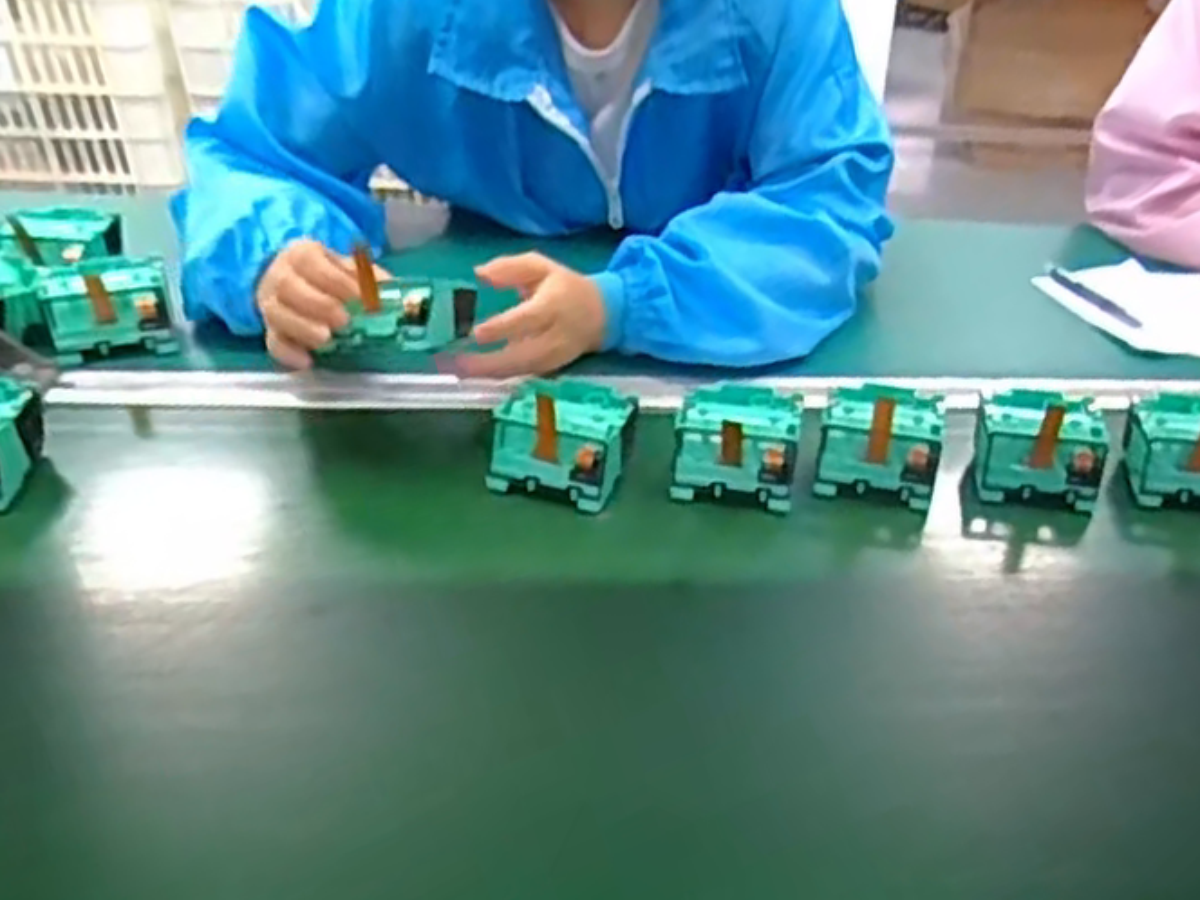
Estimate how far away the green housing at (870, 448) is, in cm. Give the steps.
Endpoints: (819, 435), (941, 454)
Physical size ≈ 7.7 cm
Apparent size = √((941 − 819)² + (454 − 435)²) = 123 px
Focal length ≈ 1130 px
Distance = focal length × physical size / apparent size = 1130 × 7.7 / 123 = 70.7 cm
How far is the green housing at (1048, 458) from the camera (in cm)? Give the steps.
Endpoints: (973, 451), (1108, 451)
Physical size ≈ 8.5 cm
Apparent size = 1108 − 973 = 135 px
Distance = focal length × physical size / apparent size = 1130 × 8.5 / 135 = 71.1 cm
